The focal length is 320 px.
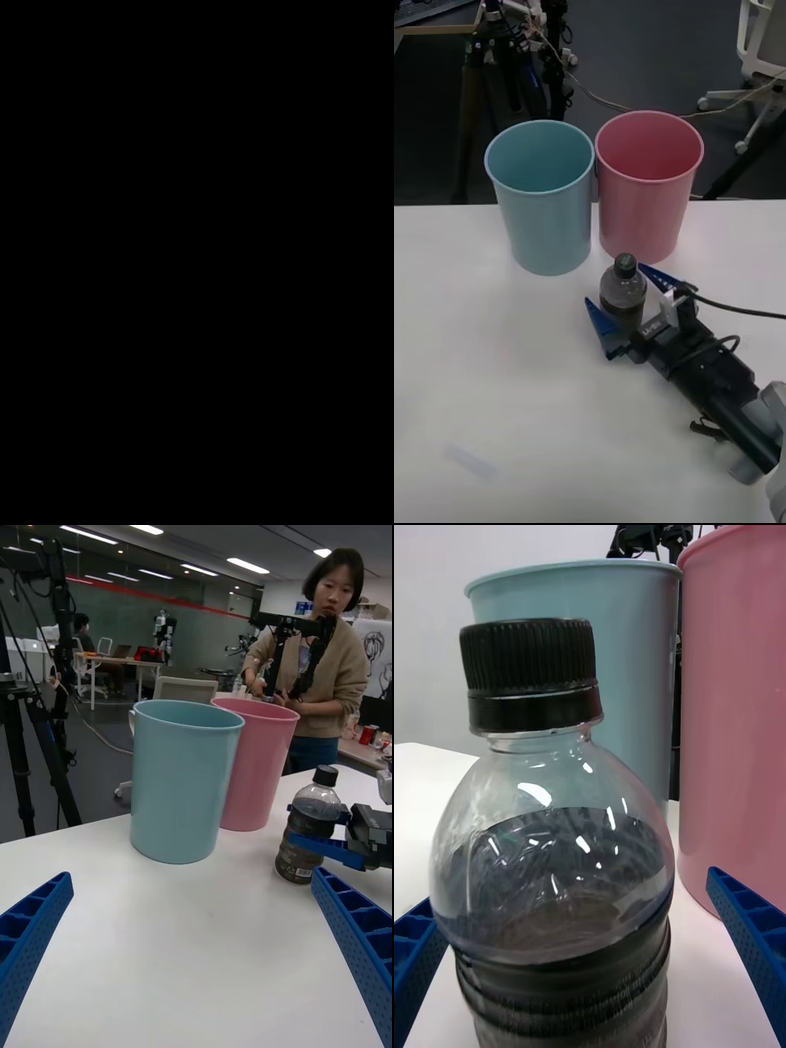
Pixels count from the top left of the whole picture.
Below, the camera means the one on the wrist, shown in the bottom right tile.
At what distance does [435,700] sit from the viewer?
132.6 centimetres

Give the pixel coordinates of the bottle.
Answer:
[553, 868]

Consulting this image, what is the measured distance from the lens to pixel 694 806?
0.696ft

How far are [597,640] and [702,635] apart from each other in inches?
2.41

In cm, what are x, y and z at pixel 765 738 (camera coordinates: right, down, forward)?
(8.7, -2.5, 15.5)

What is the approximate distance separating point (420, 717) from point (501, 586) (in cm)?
128.0

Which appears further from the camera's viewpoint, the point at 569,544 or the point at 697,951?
the point at 569,544

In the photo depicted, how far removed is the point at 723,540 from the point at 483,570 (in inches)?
61.65

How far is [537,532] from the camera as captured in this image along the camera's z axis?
4.913 ft

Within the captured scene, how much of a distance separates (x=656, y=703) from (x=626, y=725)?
2.8 cm

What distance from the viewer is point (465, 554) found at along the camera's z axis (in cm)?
129.1

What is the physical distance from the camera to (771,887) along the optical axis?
183mm

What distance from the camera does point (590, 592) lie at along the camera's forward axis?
18.0 cm

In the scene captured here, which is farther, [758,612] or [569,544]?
[569,544]

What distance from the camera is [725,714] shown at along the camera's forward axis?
168 millimetres

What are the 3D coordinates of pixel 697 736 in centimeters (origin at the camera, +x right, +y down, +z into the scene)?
(6.7, -3.2, 19.2)

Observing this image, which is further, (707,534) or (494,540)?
(494,540)

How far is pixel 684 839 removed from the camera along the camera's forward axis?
0.24 m
